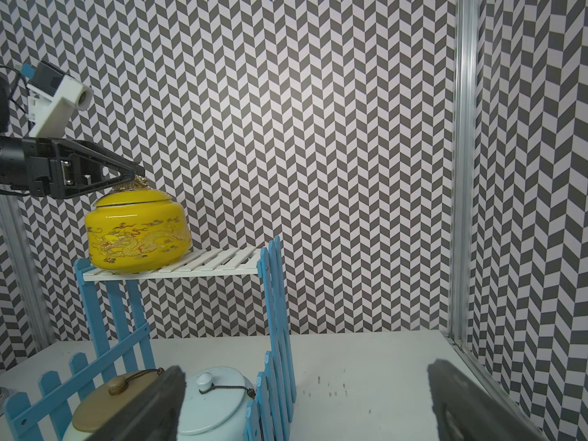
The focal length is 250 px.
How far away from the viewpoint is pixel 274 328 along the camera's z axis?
35.0 cm

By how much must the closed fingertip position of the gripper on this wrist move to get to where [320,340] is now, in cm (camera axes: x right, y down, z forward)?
(6.5, 23.6, 53.6)

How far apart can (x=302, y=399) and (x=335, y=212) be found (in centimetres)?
38.6

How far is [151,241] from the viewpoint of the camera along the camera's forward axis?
1.094 feet

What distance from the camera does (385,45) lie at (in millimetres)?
560

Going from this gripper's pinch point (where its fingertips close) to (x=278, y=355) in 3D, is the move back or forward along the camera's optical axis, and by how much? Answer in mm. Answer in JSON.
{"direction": "forward", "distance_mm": 265}

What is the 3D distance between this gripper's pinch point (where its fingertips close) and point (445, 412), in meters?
0.05

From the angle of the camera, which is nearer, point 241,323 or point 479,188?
point 479,188

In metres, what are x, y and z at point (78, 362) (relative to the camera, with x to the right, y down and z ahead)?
(-0.325, 0.200, 0.358)

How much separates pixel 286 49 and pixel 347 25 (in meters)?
0.14

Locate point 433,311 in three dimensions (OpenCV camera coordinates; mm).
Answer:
(362, 221, 638)

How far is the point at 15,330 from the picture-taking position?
696mm

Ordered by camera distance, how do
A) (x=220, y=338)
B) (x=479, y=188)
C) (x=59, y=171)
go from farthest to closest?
(x=220, y=338)
(x=479, y=188)
(x=59, y=171)

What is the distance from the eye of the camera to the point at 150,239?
333 mm

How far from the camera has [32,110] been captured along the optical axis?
299mm

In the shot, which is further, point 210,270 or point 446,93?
point 446,93

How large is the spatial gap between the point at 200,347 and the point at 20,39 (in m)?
0.86

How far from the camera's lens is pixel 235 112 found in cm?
61.1

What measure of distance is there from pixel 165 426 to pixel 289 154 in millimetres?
577

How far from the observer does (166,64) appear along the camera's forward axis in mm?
611

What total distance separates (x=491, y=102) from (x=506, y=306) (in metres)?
0.36

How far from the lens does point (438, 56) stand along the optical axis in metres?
0.55

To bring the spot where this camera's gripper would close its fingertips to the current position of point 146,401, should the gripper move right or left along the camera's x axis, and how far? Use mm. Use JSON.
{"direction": "left", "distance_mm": 47}

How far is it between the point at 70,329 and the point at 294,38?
1.00 meters

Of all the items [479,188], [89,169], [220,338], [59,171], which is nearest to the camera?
[59,171]

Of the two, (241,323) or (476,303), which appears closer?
(476,303)

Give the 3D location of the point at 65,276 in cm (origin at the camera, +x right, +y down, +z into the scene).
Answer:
(-68.3, 15.8, 72.0)
